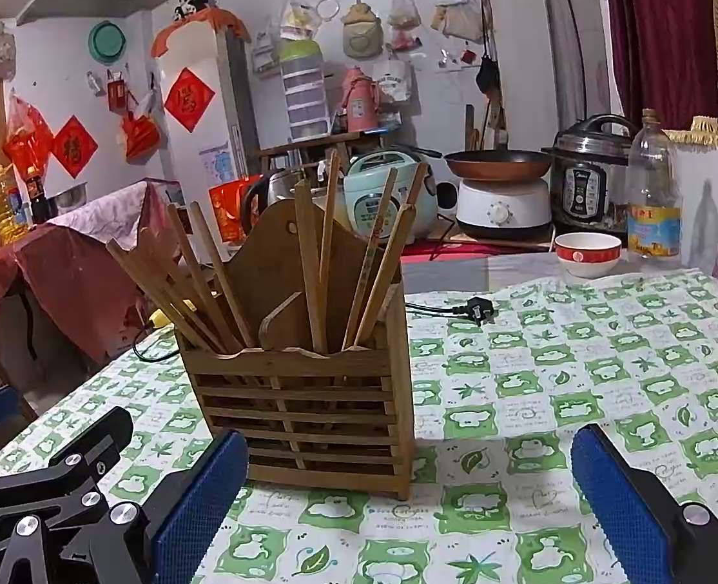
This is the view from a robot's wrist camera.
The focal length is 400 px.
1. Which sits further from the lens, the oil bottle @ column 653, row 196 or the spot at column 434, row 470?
the oil bottle @ column 653, row 196
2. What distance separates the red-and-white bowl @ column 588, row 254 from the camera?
~553 mm
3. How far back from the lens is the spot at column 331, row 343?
~275 mm
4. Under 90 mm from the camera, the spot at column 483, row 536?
no
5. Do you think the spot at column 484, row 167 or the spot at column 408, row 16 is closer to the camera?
the spot at column 484, row 167
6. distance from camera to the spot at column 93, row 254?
~1415 mm
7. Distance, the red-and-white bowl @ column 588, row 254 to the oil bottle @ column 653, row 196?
~191 mm
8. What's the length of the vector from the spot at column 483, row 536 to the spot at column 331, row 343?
~163 mm
